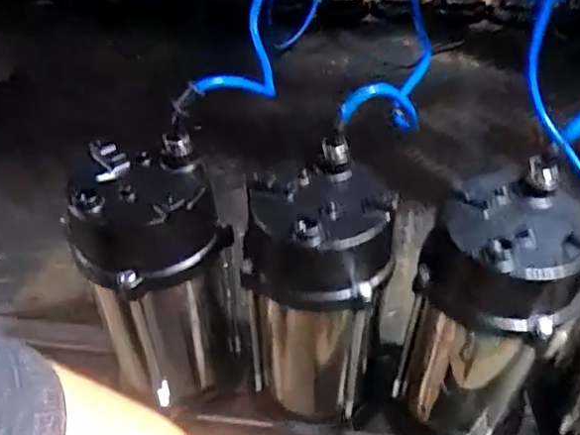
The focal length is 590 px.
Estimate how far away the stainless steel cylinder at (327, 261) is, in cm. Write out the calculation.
Endpoints: (336, 133), (318, 424)
Actual span ≈ 26.2 cm
Span in the image = √((336 − 318)² + (424 − 133)²) = 292 px
Distance = focal length × actual span ÷ span in the image = 590 × 26.2 ÷ 292 = 52.9 cm
